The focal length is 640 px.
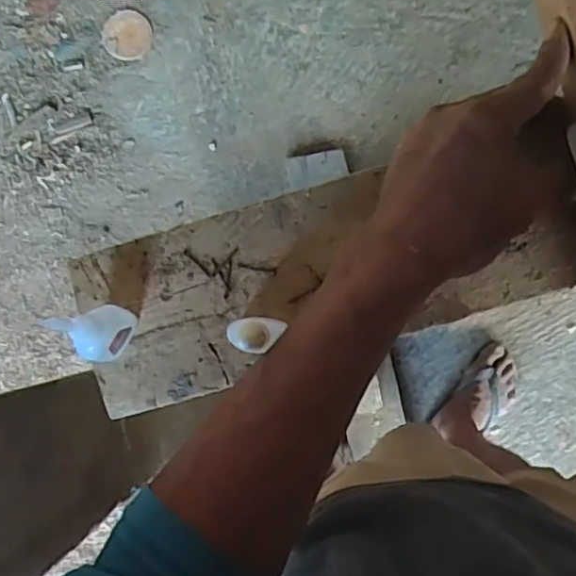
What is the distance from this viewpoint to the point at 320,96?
1.26m

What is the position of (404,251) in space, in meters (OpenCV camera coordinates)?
(0.058, -0.018, 0.319)

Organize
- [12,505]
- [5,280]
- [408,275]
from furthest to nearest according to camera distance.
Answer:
[5,280] → [12,505] → [408,275]

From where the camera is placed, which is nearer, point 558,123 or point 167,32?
point 558,123

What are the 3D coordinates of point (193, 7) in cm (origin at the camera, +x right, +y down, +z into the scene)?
(-18.9, -56.3, 128.4)

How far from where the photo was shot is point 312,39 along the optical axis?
50.16 inches

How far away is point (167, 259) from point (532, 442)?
3.348 ft

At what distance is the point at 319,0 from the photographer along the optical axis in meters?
1.28

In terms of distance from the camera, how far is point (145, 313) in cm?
40.8

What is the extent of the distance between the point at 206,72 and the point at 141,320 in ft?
3.23

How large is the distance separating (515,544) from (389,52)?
3.509 ft

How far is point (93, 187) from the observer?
1256mm

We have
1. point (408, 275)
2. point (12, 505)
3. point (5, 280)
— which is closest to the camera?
point (408, 275)

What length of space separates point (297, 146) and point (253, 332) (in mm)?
967

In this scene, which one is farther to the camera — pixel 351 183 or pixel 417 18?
pixel 417 18

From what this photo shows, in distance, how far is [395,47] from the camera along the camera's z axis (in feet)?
4.12

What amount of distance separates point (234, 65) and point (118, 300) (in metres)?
0.98

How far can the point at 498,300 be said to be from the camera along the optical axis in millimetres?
395

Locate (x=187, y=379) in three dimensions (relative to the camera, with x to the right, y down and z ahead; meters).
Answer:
(-0.064, 0.058, 0.403)

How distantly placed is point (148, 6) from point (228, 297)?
1.09 meters

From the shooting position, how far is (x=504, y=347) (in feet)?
3.99

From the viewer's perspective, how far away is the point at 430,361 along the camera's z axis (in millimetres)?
1245

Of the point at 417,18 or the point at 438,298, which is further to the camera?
the point at 417,18
